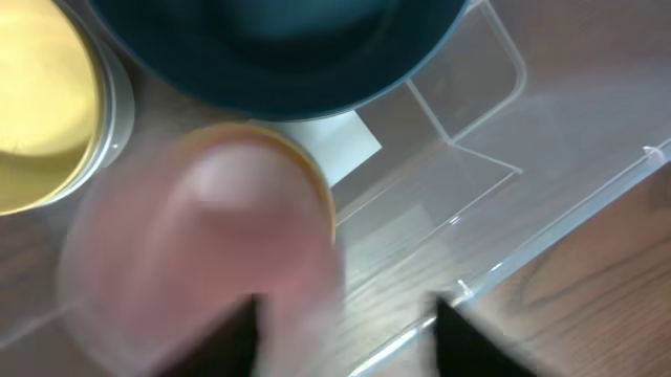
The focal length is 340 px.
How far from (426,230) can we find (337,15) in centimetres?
15.9

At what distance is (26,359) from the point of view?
250 mm

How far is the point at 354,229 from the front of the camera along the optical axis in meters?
0.25

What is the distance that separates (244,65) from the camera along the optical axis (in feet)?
0.62

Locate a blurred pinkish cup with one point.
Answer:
(204, 236)

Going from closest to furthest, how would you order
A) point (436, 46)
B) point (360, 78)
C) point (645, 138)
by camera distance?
point (436, 46) → point (360, 78) → point (645, 138)

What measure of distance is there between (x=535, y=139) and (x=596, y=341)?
183 millimetres

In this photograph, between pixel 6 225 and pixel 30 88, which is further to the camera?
pixel 6 225

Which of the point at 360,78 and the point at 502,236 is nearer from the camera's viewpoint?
the point at 360,78

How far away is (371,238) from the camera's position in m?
0.25

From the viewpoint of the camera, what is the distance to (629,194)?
0.868ft

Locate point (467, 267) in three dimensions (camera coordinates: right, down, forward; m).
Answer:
(0.100, 0.061, 0.263)

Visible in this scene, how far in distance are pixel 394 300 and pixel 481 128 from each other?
0.474 ft

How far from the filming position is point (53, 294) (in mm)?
243

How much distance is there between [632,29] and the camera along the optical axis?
9.65 inches

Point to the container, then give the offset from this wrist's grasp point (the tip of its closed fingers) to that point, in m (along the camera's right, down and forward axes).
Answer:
(472, 148), offset (0.099, -0.064, 0.152)

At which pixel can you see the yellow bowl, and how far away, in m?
(31, 116), 0.197 m

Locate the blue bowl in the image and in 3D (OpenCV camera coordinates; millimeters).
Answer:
(274, 52), at (-37, -79, 197)

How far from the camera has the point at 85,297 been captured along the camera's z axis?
0.803 ft

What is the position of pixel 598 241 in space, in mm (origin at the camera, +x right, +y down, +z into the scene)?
(207, 42, 269)

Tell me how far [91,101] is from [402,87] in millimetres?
193
